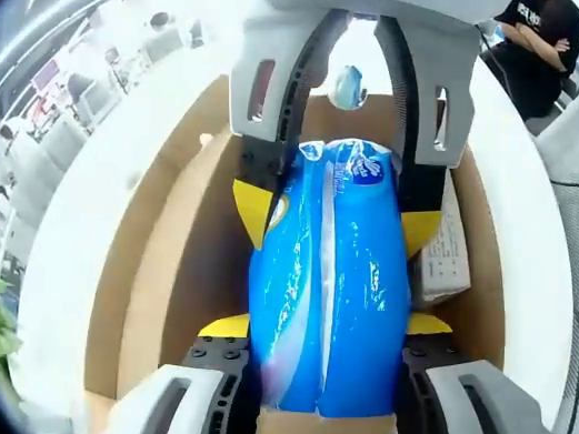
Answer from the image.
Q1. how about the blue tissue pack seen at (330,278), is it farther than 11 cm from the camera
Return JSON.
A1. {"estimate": false}

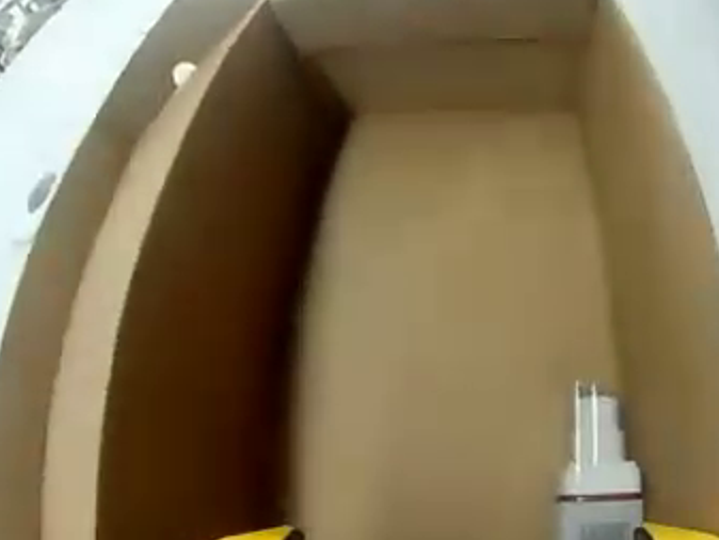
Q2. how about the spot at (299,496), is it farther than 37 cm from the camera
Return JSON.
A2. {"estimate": false}

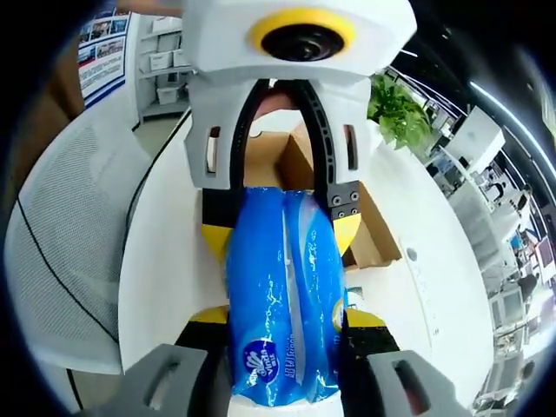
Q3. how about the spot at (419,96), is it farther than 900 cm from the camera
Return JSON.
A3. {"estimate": false}

